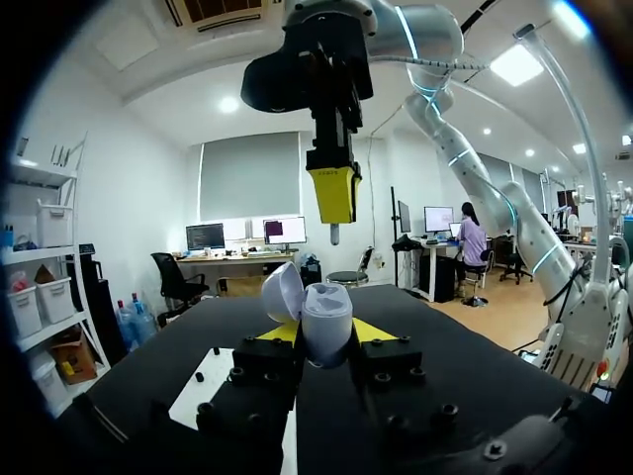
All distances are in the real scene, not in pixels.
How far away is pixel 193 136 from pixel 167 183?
780 mm

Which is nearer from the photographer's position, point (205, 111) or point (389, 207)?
point (205, 111)

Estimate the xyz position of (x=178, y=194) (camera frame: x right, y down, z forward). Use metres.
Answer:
(-2.170, -0.689, 2.447)

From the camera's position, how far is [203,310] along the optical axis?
0.516 m

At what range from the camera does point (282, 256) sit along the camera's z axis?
218.6 cm

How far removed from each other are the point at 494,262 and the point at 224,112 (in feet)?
17.523

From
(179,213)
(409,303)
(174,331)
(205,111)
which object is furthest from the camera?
(179,213)

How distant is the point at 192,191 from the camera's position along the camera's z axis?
2638mm

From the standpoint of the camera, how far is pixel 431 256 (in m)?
2.211

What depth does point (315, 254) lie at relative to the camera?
285.7 cm

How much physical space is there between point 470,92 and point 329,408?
273.9 cm

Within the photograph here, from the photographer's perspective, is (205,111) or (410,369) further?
(205,111)

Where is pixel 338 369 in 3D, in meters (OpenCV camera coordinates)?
(0.018, 0.190, 0.267)

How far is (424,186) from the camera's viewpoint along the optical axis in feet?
9.406

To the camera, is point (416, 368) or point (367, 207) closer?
point (416, 368)

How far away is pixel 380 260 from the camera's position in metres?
2.976

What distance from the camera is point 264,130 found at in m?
2.600

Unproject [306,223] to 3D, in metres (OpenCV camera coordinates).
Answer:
(-0.277, -0.249, 2.843)

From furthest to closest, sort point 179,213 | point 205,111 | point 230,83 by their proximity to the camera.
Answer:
point 179,213 → point 205,111 → point 230,83

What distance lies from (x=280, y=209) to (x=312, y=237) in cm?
59.1

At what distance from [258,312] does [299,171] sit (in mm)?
2583

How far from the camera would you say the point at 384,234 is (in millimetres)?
2965

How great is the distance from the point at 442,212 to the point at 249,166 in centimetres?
280.2
